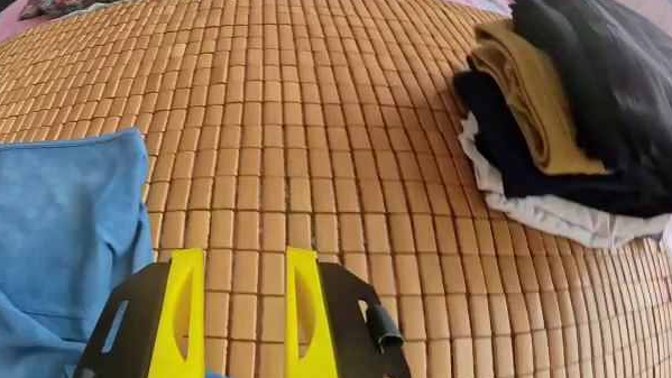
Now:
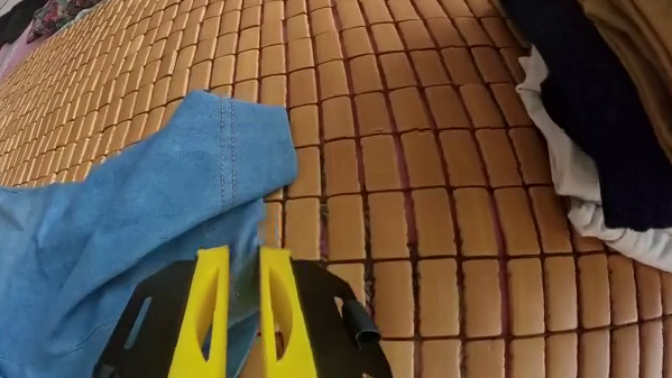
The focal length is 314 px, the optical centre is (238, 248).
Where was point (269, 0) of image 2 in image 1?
[301, 49]
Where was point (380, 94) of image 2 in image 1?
[383, 131]
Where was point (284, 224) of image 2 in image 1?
[334, 193]
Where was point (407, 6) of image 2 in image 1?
[396, 77]
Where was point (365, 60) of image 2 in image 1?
[371, 107]
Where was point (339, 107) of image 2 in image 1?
[359, 132]
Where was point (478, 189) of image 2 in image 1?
[437, 185]
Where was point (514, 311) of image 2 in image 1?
[461, 245]
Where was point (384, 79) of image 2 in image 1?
[385, 121]
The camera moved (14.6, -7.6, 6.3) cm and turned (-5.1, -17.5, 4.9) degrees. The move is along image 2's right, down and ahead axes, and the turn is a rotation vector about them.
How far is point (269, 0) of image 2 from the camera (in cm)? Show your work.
Same point in image 1: (301, 49)
Lens distortion: too large to triangulate
Depth ≈ 27.1 cm
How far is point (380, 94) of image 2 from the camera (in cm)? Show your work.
Same point in image 1: (383, 131)
Lens distortion: too large to triangulate
Depth ≈ 18.6 cm
